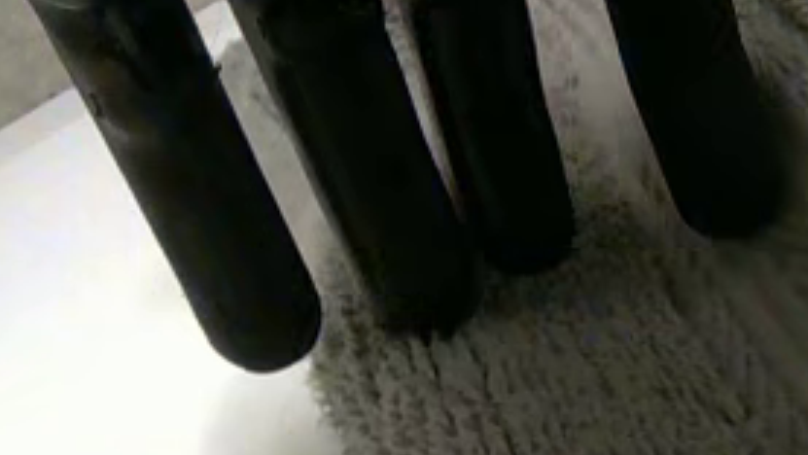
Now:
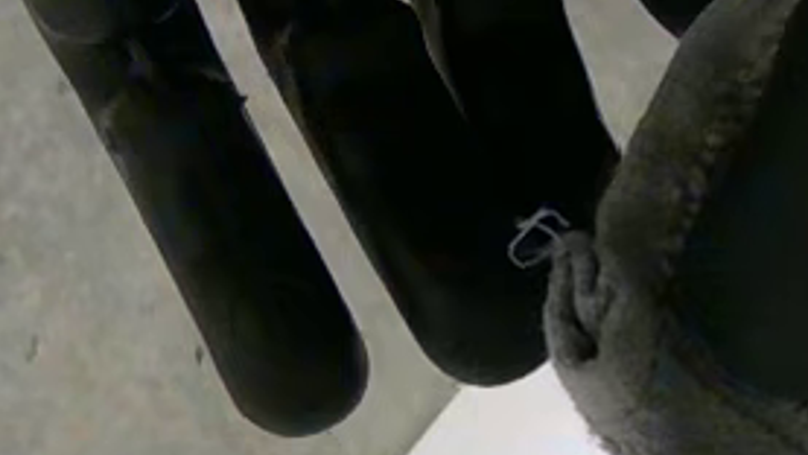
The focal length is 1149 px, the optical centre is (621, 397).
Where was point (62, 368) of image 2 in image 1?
out of view
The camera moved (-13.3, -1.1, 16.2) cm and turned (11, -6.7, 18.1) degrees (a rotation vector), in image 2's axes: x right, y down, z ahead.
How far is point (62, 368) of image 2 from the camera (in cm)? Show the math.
Match in image 1: out of view, so can't triangulate
Depth by eye ≈ 50.7 cm
